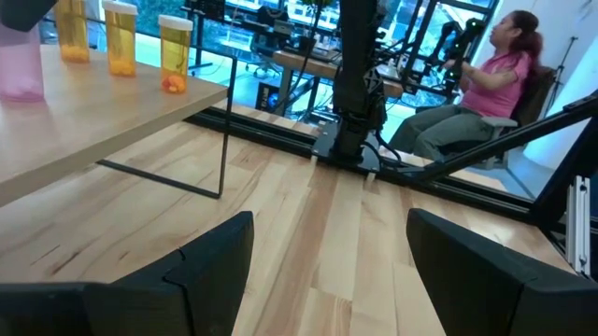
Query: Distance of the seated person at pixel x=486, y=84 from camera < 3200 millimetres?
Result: yes
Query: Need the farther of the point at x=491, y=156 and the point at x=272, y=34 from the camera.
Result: It's the point at x=272, y=34.
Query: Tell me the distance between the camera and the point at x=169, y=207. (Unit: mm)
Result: The depth is 358 millimetres.
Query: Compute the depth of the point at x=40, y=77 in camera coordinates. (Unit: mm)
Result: 190 millimetres, roughly.
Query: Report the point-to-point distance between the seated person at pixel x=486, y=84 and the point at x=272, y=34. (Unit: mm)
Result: 2620 millimetres
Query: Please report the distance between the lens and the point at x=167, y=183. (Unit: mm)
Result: The depth is 398 millimetres.
